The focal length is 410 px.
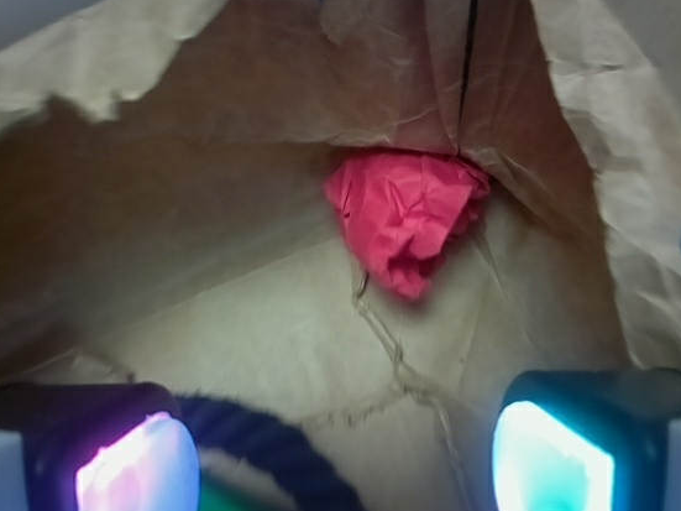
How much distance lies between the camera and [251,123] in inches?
5.13

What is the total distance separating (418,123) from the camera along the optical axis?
0.12 meters

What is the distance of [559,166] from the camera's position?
0.381ft

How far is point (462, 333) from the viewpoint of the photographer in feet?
0.51

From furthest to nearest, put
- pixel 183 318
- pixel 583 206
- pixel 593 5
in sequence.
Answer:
pixel 183 318 > pixel 583 206 > pixel 593 5

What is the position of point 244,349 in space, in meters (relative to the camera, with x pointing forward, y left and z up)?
(0.153, 0.036, -0.036)

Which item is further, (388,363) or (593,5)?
(388,363)

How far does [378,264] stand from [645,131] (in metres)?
0.07

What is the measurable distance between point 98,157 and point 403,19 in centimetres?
10.2

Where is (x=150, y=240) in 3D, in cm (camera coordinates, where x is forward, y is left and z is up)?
(15.7, 7.5, 0.6)

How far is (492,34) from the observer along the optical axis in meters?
0.09

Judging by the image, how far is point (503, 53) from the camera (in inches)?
3.58

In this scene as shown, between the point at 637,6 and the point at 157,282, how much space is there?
21.7 centimetres

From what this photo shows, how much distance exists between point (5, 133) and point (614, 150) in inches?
4.61

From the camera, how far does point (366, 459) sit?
0.14 m

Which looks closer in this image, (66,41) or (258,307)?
(66,41)

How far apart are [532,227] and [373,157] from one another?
0.07 m

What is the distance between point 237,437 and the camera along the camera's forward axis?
0.424 ft

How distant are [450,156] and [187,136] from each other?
3.41 inches

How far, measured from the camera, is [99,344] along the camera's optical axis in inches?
5.99

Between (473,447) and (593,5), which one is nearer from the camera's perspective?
(593,5)

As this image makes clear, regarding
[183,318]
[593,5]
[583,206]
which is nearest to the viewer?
[593,5]

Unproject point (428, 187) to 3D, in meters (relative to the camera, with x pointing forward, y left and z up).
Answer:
(0.124, -0.027, 0.021)
